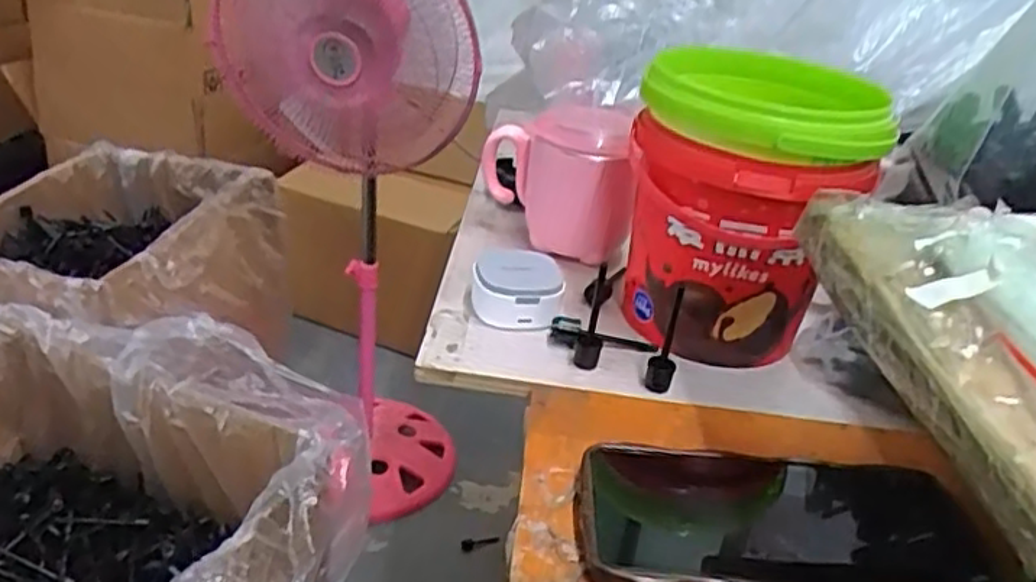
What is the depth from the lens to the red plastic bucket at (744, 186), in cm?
47.6
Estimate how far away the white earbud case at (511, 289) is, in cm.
49.4
